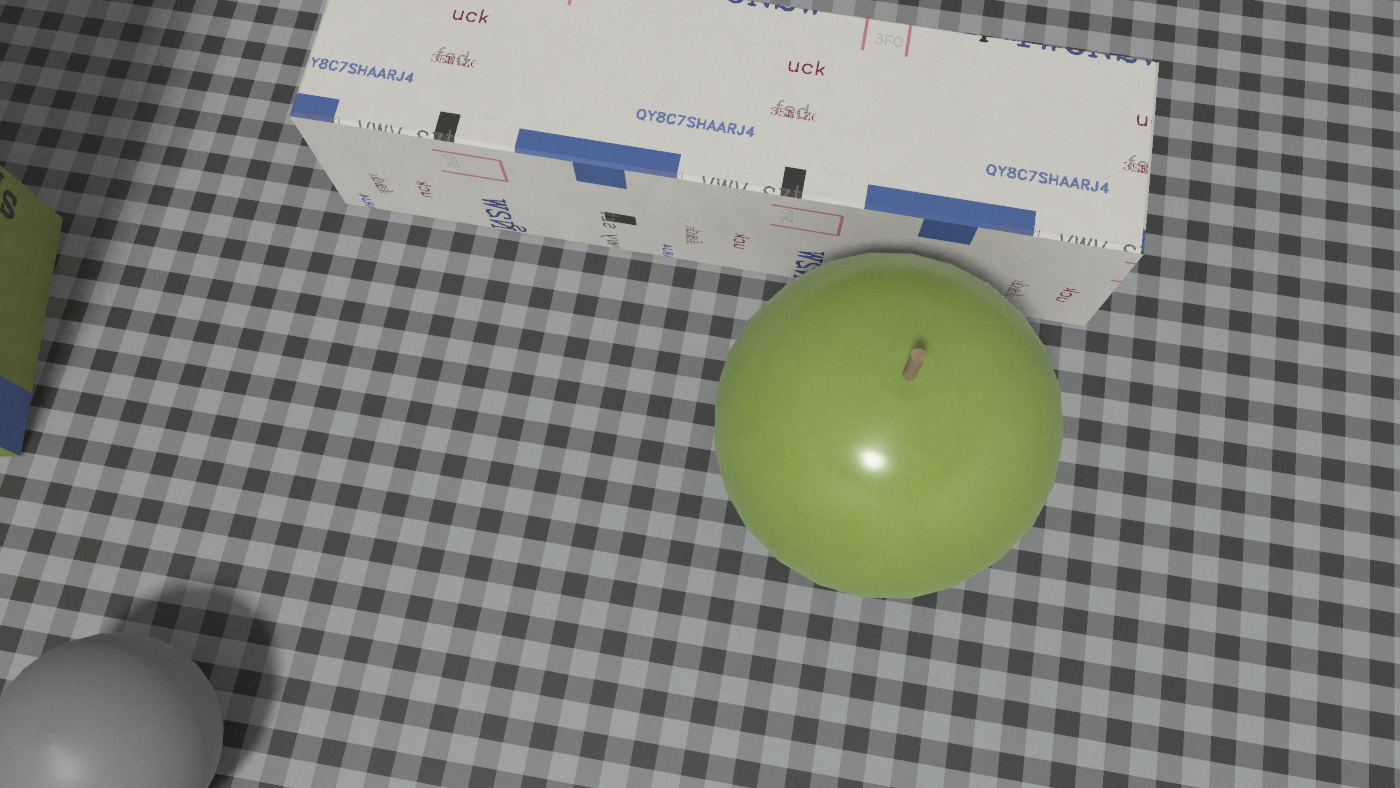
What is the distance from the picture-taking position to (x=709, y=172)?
0.250 meters

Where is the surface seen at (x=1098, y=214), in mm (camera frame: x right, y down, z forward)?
(82, -37, 246)

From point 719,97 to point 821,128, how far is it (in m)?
0.023

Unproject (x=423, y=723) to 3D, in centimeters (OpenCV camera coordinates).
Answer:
(-6.0, 7.1, 25.8)

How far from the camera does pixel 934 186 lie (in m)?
0.248

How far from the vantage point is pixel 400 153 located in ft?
0.862

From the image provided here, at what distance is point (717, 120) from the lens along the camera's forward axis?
253 millimetres

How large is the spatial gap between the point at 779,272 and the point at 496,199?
69mm

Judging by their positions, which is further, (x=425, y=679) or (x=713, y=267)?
(x=713, y=267)

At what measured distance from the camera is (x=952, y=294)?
0.729 ft

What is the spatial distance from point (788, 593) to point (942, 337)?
0.078m

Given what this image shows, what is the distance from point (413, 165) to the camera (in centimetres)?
26.7

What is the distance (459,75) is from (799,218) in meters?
0.080

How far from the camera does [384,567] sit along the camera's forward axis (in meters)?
0.268

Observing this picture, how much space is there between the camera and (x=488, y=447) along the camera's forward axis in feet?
0.906

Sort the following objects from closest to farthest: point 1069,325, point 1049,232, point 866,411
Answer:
point 866,411, point 1049,232, point 1069,325

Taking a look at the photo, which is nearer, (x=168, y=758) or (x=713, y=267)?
(x=168, y=758)
